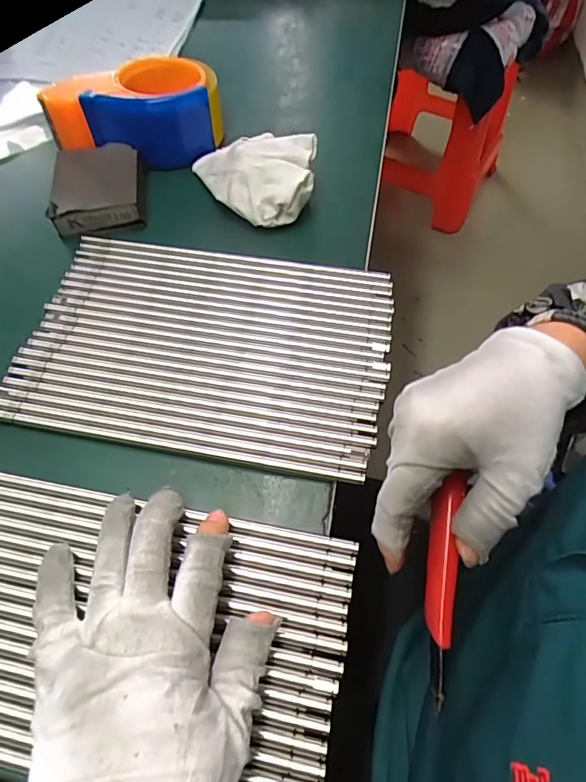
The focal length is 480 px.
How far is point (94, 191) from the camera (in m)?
0.39
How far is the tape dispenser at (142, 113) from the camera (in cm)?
42.7
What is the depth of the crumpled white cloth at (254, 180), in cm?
39.9
